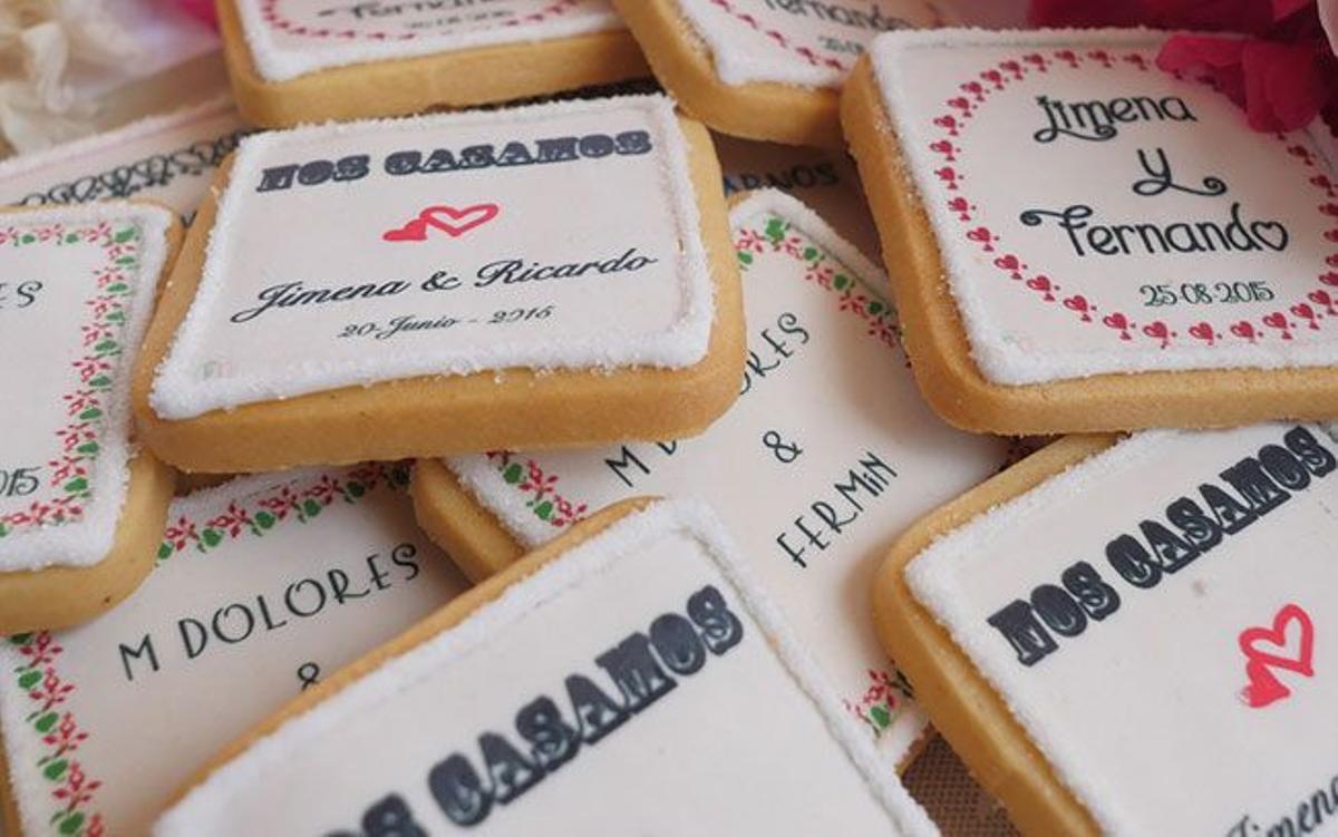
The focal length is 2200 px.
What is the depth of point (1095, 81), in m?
0.269
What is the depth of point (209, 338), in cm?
23.3
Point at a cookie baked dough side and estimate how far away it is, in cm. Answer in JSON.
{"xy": [457, 396], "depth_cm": 22.5}
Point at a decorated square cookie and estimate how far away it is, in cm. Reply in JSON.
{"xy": [571, 710], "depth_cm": 21.1}
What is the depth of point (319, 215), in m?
0.249
